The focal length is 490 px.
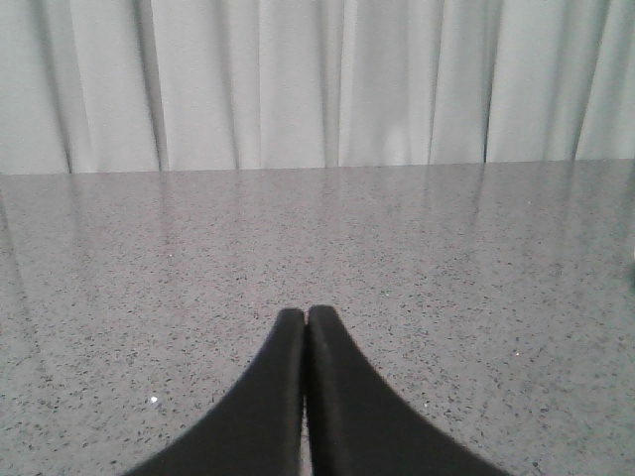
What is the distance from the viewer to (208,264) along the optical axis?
42.0cm

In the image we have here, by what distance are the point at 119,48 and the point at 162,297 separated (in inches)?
16.79

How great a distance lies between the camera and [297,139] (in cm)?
71.2

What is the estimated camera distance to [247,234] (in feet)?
1.582

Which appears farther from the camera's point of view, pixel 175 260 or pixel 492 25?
pixel 492 25

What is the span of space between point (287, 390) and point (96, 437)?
207 millimetres

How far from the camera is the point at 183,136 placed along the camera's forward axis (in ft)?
2.297

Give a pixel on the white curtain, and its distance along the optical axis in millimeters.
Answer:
(298, 79), 684 millimeters

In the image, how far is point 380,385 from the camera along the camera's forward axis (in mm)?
81

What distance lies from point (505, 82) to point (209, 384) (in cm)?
61.5

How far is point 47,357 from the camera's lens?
11.98 inches

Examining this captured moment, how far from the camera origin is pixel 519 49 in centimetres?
68.4

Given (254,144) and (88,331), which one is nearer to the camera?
(88,331)

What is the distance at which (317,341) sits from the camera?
9.7 centimetres

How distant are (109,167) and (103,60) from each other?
14.7 cm

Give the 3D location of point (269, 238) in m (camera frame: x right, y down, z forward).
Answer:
(-0.032, 0.021, 0.473)

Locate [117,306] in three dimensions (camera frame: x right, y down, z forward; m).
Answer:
(-0.135, 0.066, 0.358)

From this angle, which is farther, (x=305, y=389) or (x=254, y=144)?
(x=254, y=144)
